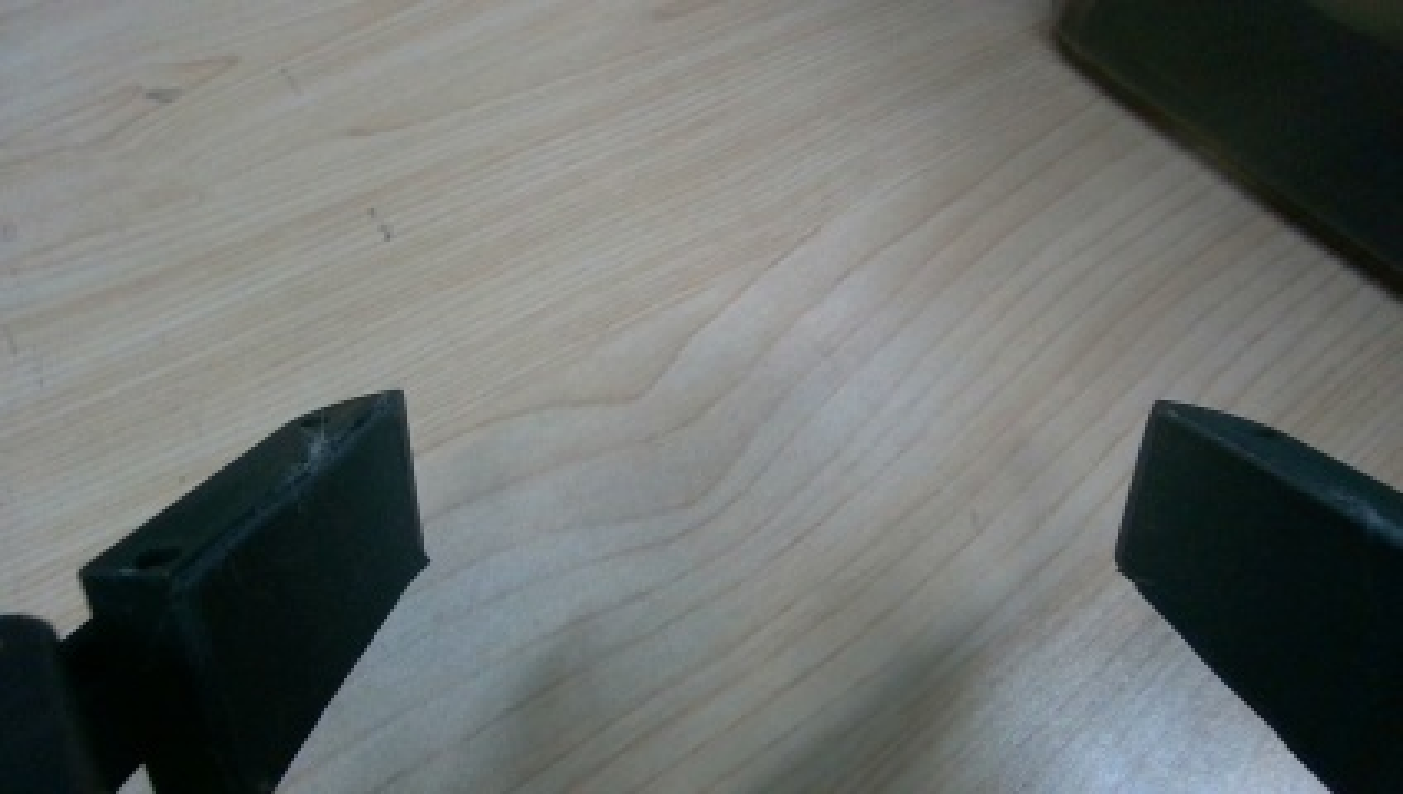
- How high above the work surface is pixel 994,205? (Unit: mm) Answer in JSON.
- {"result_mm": 0}
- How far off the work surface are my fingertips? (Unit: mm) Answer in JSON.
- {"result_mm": 22}
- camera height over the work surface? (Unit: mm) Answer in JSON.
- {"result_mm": 122}
